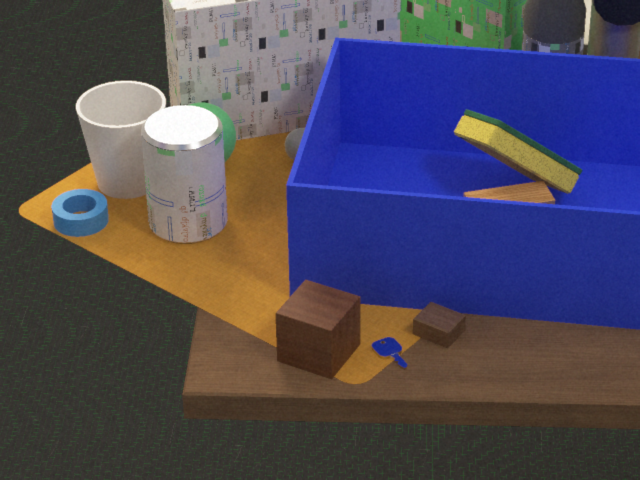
> Please determine how far apart the key at <389, 350> and the block at <439, 324> are. Give it in meters.
Roughly 0.05 meters.
> Please determine how far apart the spot at <419, 236> and the spot at <303, 7> are. Give it in meters.
Roughly 0.32 meters.
> Please determine how far apart the spot at <202, 357> and the spot at <127, 286> are. Give it in meters.
Roughly 1.55 meters.
> Please determine how far apart the spot at <94, 193> and the spot at <203, 77> are. Give it in meters.
Roughly 0.16 meters.
> At what distance from the camera does the block at <439, 324> appear, in meters?
Roughly 1.52 meters.
> the spot at <202, 357> or the spot at <127, 286> nearer to camera
The spot at <202, 357>.
> At what distance from the camera does the key at <389, 350> appear, in meters?
Roughly 1.51 meters.
